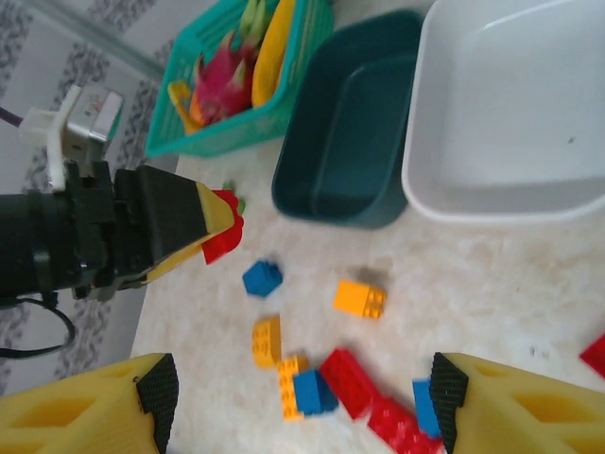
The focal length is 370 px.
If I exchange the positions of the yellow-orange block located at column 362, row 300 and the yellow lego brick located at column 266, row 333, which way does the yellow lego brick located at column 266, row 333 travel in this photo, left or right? right
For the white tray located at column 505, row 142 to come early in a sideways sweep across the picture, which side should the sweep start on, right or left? right
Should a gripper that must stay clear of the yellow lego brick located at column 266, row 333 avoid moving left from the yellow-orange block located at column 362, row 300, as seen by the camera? yes
